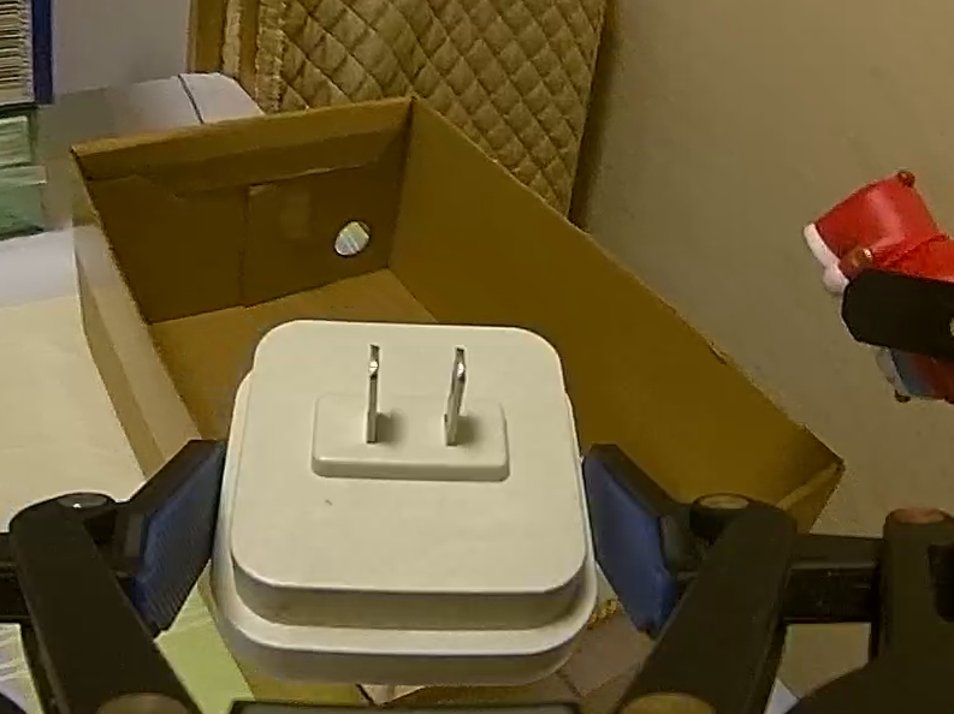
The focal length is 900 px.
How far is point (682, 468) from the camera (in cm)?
39.7
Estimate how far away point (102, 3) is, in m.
1.09
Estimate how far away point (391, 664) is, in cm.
11.9
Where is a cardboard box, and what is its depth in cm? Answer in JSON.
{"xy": [550, 262], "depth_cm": 45.7}
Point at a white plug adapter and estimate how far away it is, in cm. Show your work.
Pixel: (400, 503)
Edge pixels: (220, 502), (588, 512)
Apparent size = √((588 − 220)² + (512 − 502)²) = 368 px
True size ≈ 5.5 cm
Distance from the camera = focal length × true size ÷ apparent size = 900 × 5.5 ÷ 368 = 13.5 cm
